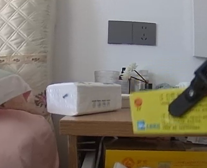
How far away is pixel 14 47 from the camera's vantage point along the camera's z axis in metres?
0.662

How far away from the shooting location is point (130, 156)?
38.2 cm

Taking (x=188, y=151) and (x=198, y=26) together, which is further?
(x=198, y=26)

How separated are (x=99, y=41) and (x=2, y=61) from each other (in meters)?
0.332

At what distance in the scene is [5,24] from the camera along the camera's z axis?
2.185ft

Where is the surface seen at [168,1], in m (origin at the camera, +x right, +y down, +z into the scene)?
(0.229, -0.314, 0.804)

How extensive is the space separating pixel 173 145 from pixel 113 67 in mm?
439

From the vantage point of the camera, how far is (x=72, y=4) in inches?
31.59

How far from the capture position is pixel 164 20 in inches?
31.69

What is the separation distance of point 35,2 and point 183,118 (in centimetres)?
61.8

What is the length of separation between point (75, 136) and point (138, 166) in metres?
0.120

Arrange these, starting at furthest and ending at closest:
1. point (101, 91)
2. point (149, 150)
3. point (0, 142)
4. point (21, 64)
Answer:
point (21, 64)
point (101, 91)
point (149, 150)
point (0, 142)

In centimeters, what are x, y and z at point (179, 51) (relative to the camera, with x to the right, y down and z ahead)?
(26.8, -12.4, 80.6)

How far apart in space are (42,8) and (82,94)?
419 millimetres

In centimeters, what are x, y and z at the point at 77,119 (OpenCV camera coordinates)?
(-4.1, 5.6, 37.0)

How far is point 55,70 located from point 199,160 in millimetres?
570

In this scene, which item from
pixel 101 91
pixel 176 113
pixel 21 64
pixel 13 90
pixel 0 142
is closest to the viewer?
pixel 176 113

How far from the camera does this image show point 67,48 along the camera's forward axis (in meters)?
0.803

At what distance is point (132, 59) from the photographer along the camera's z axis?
80.6 cm

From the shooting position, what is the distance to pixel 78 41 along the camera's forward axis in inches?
31.65

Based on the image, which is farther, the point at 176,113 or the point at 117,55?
the point at 117,55

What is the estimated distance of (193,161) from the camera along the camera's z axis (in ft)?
1.272

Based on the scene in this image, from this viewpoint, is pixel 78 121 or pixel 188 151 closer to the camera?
pixel 78 121
